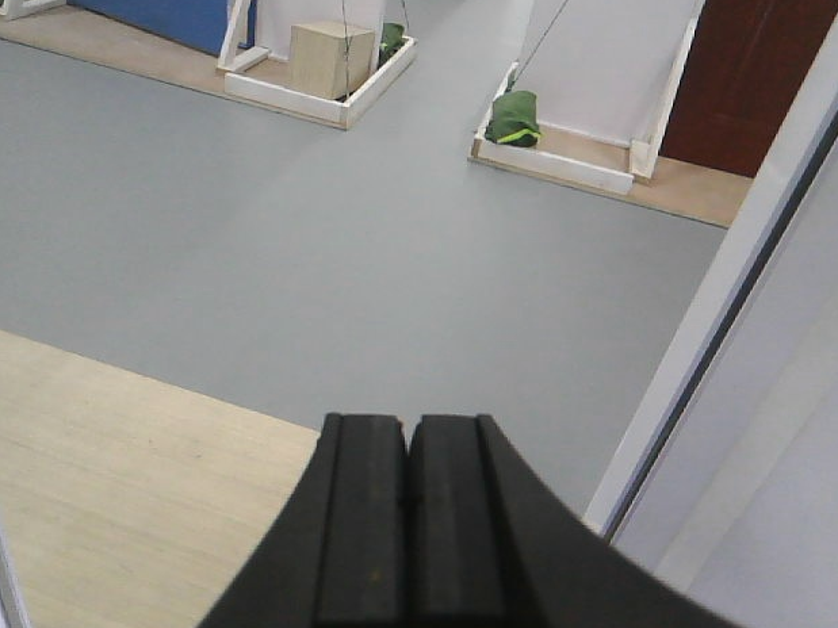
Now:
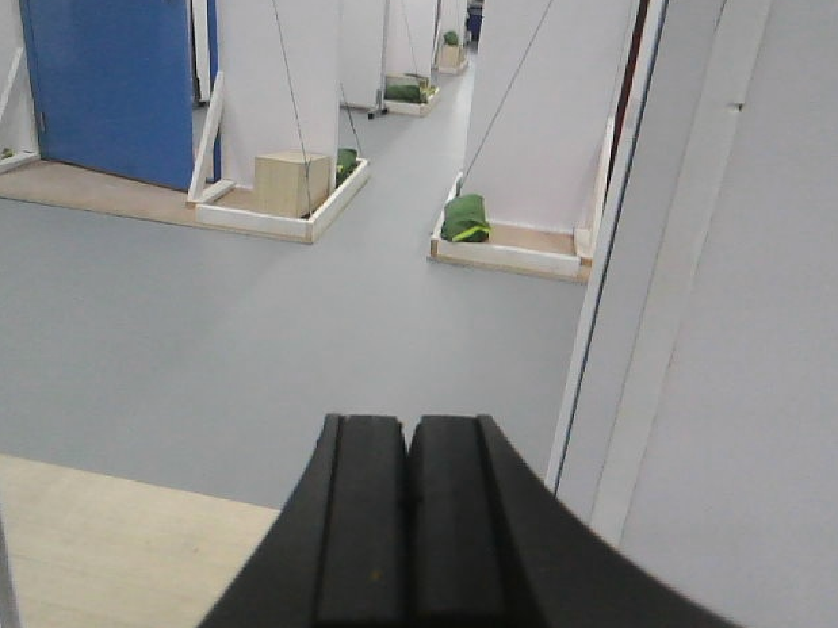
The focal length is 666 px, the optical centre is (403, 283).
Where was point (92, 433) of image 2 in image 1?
[102, 318]
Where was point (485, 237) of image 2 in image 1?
[533, 142]
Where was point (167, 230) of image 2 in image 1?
[194, 99]
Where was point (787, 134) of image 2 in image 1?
out of view
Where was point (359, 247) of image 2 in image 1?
[396, 138]
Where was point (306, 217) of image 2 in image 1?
[342, 99]
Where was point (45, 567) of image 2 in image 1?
[43, 458]
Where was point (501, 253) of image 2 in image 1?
[548, 162]
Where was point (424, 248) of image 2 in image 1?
[465, 147]
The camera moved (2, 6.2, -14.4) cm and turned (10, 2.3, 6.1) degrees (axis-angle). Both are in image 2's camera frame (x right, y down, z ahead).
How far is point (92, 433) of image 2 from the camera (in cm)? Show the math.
In image 1: (102, 318)
Lens distortion: small
Corrected for the turn = (102, 318) rotated by (-10, -2.3, -6.1) degrees = (72, 474)
Parallax in y = 474 - 433 = 41 px
Pixels from centre = 474 - 283 = 191 px
Depth = (focal length * move down - pixels from centre * move ahead) / parallax = (666 * 6.2 - 191 * (-14.4)) / 41 = (4129.2 - (-2750.4)) / 41 = 6879.6 / 41 = 167.8 cm
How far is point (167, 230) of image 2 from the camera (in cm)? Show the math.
In image 1: (194, 99)
Lens distortion: small
Corrected for the turn = (194, 99) rotated by (-10, -2.3, -6.1) degrees = (159, 242)
Parallax in y = 242 - 230 = 12 px
Pixels from centre = 242 - 283 = -41 px
Depth = (focal length * move down - pixels from centre * move ahead) / parallax = (666 * 6.2 - (-41) * (-14.4)) / 12 = (4129.2 - 590.4) / 12 = 3538.8 / 12 = 294.9 cm
